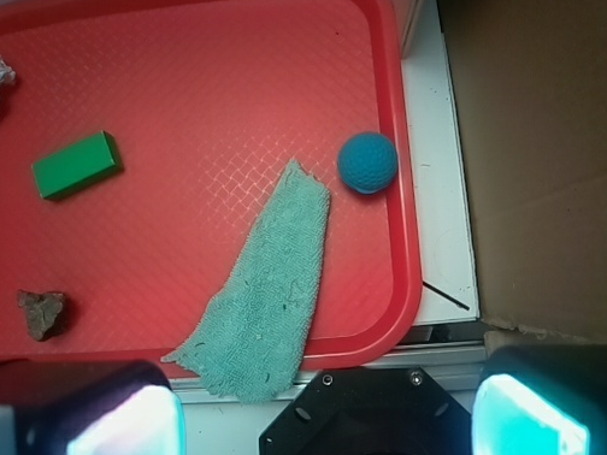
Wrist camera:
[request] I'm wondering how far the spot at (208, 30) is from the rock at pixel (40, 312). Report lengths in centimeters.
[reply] Around 25.0 centimeters.
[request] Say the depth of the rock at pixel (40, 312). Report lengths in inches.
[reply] Its depth is about 10.9 inches.
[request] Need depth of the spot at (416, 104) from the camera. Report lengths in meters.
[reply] 0.305 meters or so.
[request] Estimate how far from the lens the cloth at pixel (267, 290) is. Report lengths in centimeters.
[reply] Roughly 28.1 centimeters from the viewpoint.
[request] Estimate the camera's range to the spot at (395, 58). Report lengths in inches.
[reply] Close to 11.8 inches.
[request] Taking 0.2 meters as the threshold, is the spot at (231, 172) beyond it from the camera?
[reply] yes
